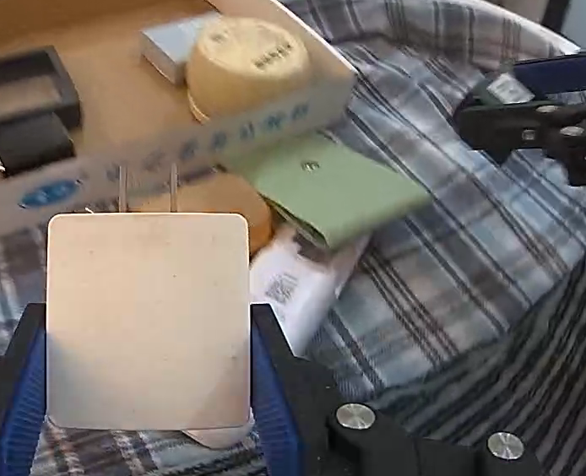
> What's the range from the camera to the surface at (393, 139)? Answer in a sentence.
In camera coordinates, the surface at (393, 139) has a depth of 32.2 cm.
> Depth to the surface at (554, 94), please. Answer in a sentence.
From the viewpoint of this photo, the surface at (554, 94) is 24.9 cm away.
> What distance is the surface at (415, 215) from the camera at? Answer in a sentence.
Relative to the camera, the surface at (415, 215) sits at a depth of 28.4 cm.
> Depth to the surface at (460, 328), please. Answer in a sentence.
The depth of the surface at (460, 328) is 23.7 cm.
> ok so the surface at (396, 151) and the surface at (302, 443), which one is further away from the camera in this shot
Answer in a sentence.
In this photo, of the surface at (396, 151) and the surface at (302, 443), the more distant one is the surface at (396, 151).
